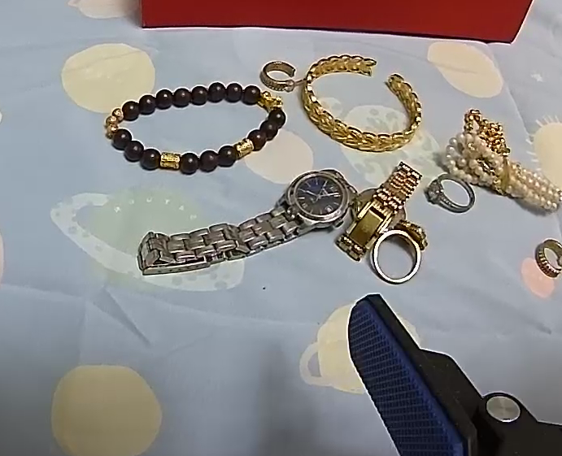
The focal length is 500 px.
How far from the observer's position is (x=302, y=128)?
22.4cm

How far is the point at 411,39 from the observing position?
0.914ft

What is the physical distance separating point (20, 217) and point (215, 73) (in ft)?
0.38

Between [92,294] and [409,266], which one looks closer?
[92,294]

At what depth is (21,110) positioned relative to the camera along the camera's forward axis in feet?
0.66

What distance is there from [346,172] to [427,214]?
0.04m

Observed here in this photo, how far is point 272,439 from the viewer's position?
0.15 meters

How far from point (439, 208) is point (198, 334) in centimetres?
11.6

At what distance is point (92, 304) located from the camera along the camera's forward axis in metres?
0.16

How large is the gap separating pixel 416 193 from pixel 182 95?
113mm

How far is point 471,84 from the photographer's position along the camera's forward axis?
26.5cm

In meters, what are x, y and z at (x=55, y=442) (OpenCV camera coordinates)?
(-0.065, 0.069, 0.135)

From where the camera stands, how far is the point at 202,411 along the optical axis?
5.97 inches

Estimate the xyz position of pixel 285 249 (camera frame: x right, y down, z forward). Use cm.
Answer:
(0.2, 0.8, 18.9)

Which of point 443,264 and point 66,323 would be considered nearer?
point 66,323

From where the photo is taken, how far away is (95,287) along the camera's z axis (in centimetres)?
16.6

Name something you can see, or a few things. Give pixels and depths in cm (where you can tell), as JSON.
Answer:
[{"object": "gold ring", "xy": [396, 258]}, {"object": "pearl bracelet", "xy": [502, 168]}, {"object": "silver ring", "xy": [450, 193]}, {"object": "small hoop earring", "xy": [552, 258]}, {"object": "silver watch", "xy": [241, 229], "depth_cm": 18.6}, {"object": "gold cuff", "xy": [363, 105], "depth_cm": 23.8}]

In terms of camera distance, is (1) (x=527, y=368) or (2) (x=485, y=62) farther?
(2) (x=485, y=62)
